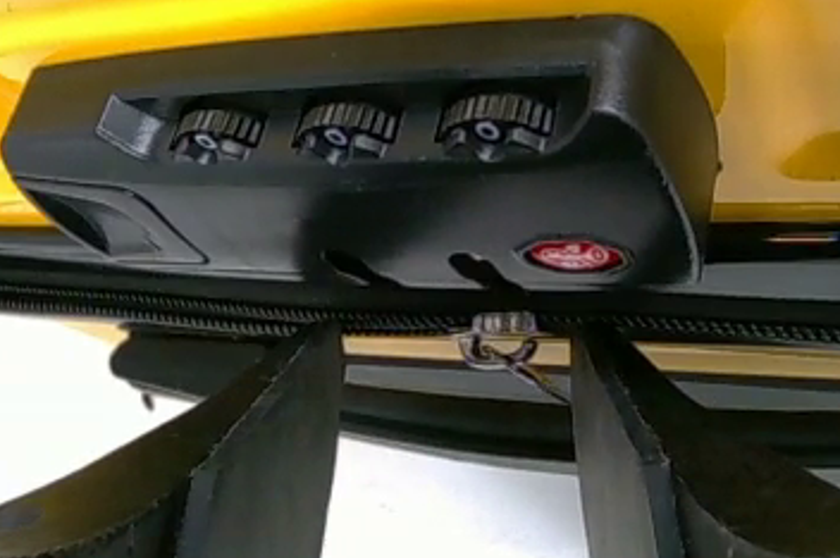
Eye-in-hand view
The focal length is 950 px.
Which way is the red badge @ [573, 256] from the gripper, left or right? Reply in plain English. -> Right, no doubt.
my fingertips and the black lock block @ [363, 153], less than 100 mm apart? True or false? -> True
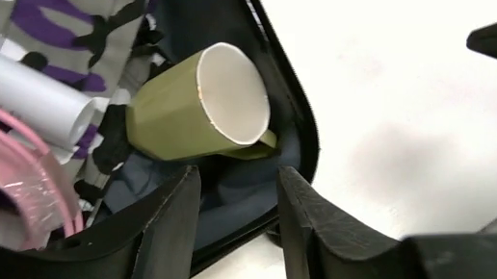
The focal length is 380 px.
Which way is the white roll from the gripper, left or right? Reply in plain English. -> Left, no doubt.
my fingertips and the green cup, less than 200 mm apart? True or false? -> True
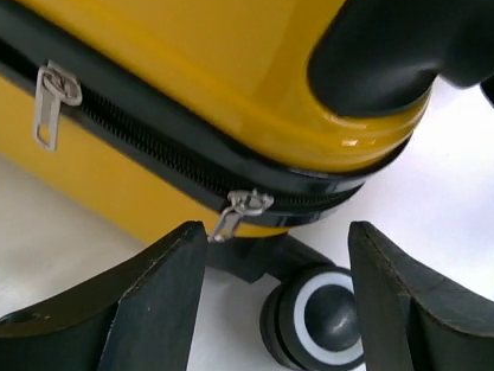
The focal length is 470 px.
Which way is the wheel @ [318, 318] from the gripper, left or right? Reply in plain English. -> Right, no doubt.
